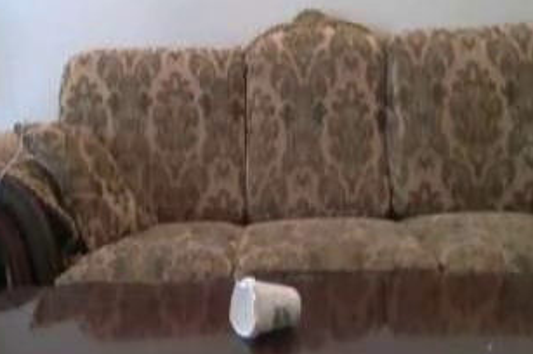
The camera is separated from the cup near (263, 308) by 85.1 centimeters.
